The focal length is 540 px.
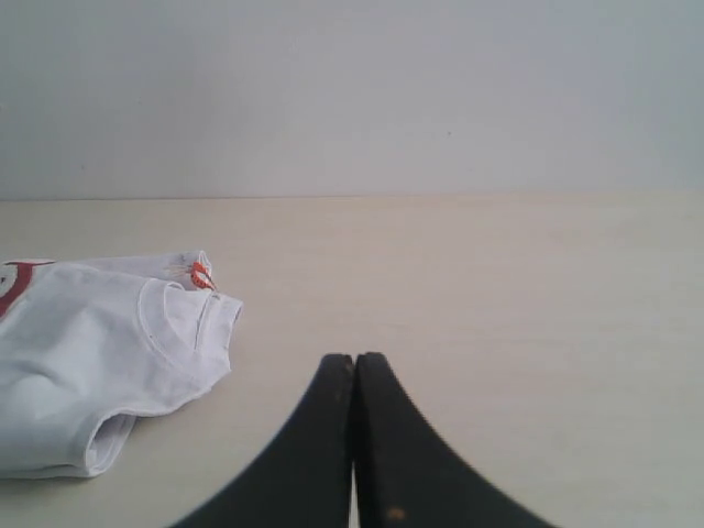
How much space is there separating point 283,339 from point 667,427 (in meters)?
0.28

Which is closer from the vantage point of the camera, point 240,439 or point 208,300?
point 240,439

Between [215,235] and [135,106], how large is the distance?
196 millimetres

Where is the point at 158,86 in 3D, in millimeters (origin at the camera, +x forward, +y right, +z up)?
(648, -227, 184)

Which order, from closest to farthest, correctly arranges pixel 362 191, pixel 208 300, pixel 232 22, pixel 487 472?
pixel 487 472
pixel 208 300
pixel 232 22
pixel 362 191

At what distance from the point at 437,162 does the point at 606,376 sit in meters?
0.35

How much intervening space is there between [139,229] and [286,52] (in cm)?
26.6

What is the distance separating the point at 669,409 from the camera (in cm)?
37.8

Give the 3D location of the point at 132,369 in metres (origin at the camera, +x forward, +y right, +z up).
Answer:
(0.377, -0.150, -0.088)

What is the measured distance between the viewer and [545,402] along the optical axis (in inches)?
15.13

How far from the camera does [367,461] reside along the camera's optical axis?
0.08 meters

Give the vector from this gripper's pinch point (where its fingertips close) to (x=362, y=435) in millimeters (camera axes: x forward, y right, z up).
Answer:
(-26, 1, 0)

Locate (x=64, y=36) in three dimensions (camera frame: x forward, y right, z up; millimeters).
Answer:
(623, -325, 233)

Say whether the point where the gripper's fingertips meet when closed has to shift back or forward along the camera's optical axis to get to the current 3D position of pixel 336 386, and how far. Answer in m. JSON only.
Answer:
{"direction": "back", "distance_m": 0.022}

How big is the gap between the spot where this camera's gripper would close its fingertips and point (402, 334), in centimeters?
33.6

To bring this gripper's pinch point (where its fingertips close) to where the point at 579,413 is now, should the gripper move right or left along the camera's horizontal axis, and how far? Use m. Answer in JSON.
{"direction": "right", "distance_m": 0.155}

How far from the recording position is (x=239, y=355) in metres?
0.43

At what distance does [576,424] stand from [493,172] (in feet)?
1.25

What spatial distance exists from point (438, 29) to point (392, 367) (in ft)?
1.24

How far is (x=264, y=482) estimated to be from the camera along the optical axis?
70mm

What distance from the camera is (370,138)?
0.67 metres

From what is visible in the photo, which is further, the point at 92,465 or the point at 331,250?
the point at 331,250

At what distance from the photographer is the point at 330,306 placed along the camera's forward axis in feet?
1.60

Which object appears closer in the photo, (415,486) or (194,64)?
(415,486)

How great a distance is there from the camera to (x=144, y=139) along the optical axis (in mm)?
684

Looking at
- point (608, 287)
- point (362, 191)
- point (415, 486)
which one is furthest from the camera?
point (362, 191)

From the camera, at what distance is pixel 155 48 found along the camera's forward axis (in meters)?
0.62
